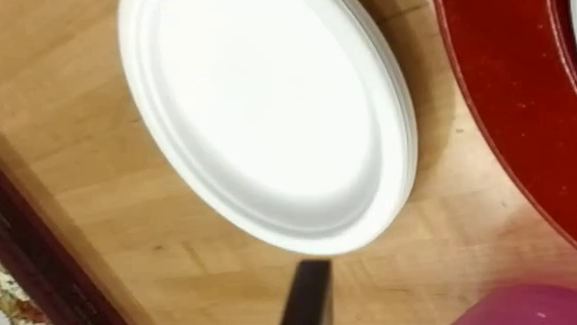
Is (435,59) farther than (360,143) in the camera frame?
No

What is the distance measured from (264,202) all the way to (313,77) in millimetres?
78

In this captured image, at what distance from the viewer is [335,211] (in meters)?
0.32

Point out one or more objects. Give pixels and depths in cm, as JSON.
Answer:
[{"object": "red plate", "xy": [509, 43], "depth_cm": 21.8}]

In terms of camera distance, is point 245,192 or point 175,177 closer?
point 245,192

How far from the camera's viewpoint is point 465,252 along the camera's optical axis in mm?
305

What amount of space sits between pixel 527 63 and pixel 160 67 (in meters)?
0.19

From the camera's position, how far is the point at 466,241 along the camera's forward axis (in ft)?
0.99

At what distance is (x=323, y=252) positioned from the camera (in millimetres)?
328

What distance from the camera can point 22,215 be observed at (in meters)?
0.55

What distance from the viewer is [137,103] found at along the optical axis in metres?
0.36

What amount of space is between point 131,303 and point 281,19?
1.061 feet

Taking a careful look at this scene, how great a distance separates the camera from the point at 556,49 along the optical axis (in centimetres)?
21.3

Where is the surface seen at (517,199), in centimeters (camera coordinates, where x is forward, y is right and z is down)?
(27.1, 8.9, 1.4)

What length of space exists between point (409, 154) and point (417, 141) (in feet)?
0.06

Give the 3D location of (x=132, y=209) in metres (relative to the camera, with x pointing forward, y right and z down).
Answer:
(0.466, -0.095, 0.030)

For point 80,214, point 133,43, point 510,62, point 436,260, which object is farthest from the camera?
point 80,214

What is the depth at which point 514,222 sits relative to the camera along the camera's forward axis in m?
0.28
